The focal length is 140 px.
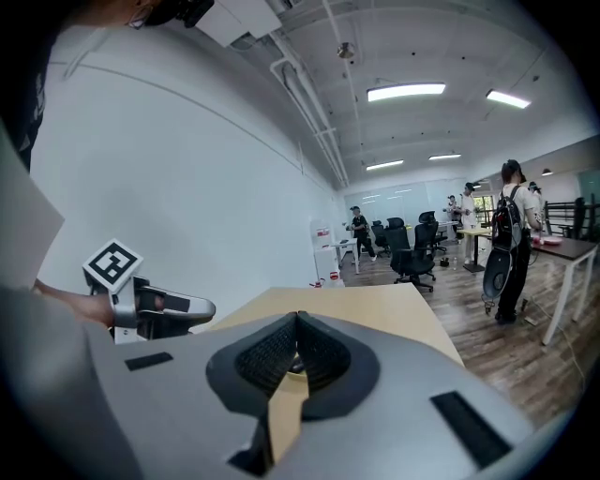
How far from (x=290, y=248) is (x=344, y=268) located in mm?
2375

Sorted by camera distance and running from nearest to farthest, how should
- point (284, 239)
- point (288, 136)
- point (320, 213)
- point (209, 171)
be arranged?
point (209, 171) < point (284, 239) < point (288, 136) < point (320, 213)

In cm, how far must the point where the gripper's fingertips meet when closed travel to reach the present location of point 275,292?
93.9

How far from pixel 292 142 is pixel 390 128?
10.140ft

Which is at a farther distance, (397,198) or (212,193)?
(397,198)

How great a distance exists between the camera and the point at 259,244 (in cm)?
104.8

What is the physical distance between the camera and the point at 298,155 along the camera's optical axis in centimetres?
201.1

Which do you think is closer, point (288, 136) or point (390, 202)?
point (288, 136)

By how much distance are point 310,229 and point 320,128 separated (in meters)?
1.60

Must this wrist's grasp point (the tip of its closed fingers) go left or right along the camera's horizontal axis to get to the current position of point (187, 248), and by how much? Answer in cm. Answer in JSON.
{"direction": "left", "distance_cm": 53.3}

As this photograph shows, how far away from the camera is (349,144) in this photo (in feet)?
11.88

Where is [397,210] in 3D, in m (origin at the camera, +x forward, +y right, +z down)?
(4.105, 3.230, -0.992)

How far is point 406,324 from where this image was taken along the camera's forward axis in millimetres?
408

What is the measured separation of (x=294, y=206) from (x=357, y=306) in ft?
4.35

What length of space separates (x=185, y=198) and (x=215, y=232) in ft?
0.80

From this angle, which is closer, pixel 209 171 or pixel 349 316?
pixel 349 316

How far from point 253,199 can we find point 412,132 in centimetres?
480.7

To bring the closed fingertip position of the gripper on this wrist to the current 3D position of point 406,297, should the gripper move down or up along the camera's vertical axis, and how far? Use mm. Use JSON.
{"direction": "down", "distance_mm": 230}

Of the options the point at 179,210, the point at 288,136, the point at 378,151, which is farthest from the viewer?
the point at 378,151

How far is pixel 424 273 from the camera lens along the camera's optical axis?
57.28 inches

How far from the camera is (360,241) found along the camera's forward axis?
3.60 m

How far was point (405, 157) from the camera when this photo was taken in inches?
145.13

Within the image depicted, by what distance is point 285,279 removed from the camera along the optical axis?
130.9 centimetres

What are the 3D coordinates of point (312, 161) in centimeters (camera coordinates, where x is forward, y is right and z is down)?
(265.8, 24.8, -160.1)

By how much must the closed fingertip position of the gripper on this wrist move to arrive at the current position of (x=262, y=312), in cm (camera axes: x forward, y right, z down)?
(60.8, -20.4, 34.5)

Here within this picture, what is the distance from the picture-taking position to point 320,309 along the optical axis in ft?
2.19

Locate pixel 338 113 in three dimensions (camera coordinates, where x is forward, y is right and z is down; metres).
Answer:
(2.447, 0.846, -2.786)
